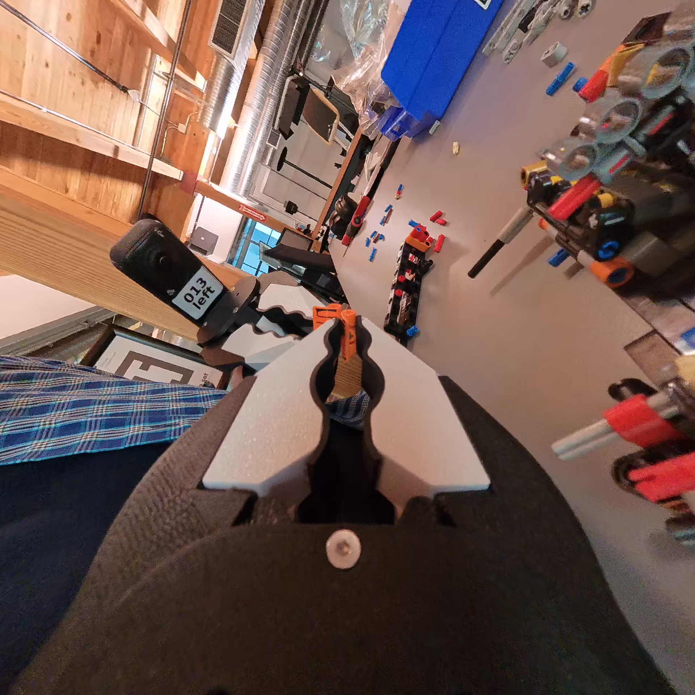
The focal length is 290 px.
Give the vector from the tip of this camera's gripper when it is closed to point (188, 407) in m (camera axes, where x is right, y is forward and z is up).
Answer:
(-0.138, 0.099, -0.066)

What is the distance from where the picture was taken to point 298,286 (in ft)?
0.68

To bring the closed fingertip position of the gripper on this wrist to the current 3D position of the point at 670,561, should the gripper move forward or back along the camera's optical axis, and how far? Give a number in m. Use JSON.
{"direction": "back", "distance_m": 0.086}

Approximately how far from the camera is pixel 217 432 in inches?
2.94

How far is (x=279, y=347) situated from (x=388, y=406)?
0.357ft

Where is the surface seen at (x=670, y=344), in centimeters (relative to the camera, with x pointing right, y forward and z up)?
(8.3, 7.5, 0.1)

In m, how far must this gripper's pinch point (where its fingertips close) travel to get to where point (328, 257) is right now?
1.27

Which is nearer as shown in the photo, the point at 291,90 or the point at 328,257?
the point at 328,257

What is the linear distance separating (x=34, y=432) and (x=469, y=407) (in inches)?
10.64

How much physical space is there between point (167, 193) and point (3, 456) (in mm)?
5847

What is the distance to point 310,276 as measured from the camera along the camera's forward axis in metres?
1.60

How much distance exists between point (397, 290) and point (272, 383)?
0.570ft

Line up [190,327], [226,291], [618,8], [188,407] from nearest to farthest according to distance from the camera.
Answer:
[618,8] → [188,407] → [226,291] → [190,327]

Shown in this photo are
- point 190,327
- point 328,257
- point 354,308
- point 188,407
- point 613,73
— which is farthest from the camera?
point 328,257

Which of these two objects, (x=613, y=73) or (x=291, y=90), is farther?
(x=291, y=90)

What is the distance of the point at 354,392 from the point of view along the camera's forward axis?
0.82m

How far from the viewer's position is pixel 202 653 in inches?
1.53

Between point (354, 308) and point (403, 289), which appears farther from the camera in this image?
point (354, 308)

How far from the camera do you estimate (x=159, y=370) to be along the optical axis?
726 millimetres

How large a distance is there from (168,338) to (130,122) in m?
3.54

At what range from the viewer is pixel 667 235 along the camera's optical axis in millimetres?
83

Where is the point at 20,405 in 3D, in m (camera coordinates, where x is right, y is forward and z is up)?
(-0.235, 0.209, -0.041)

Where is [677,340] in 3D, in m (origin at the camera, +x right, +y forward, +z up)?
(0.083, 0.074, 0.002)

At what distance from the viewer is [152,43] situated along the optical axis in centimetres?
319.1

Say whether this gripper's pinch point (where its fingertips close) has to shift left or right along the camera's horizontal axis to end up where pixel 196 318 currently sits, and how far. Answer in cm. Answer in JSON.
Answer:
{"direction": "left", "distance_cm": 13.4}

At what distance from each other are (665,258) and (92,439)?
304mm

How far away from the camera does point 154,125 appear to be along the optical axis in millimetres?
3962
